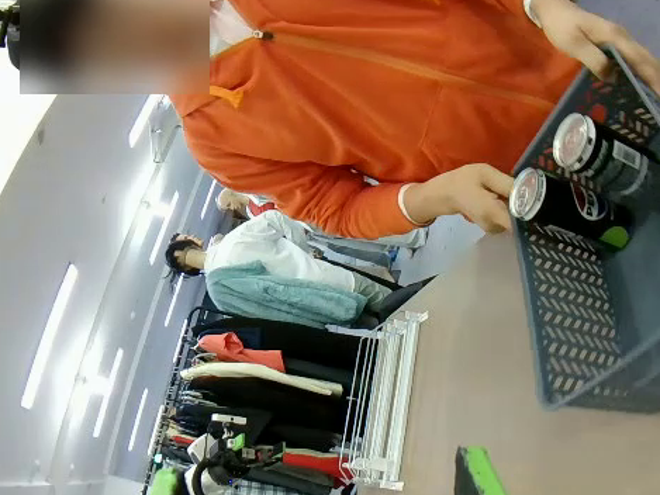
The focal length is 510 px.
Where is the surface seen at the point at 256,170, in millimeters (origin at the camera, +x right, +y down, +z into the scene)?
(-108, -115, 756)

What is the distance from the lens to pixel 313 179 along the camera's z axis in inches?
29.82

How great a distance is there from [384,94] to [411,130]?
6.2cm

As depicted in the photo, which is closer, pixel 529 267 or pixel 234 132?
pixel 529 267

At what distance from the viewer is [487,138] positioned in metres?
0.690

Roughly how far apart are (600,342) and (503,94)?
360mm

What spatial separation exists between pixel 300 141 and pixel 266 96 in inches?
3.12

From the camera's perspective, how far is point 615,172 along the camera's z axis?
427 millimetres

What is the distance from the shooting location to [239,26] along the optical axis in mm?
631

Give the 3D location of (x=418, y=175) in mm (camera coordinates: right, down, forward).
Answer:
(127, -106, 729)

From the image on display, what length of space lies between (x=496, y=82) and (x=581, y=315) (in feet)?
1.116

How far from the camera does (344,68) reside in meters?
0.648

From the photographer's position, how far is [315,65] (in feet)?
2.130

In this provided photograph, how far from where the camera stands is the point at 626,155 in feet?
1.382

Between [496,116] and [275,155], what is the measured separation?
315mm

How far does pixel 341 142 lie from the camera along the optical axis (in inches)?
27.43

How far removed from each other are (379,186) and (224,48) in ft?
0.971

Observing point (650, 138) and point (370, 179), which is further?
point (370, 179)

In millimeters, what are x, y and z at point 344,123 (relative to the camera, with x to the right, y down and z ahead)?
(19, -171, 690)

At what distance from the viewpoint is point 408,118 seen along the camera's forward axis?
0.679m

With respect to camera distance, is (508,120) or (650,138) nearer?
(650,138)
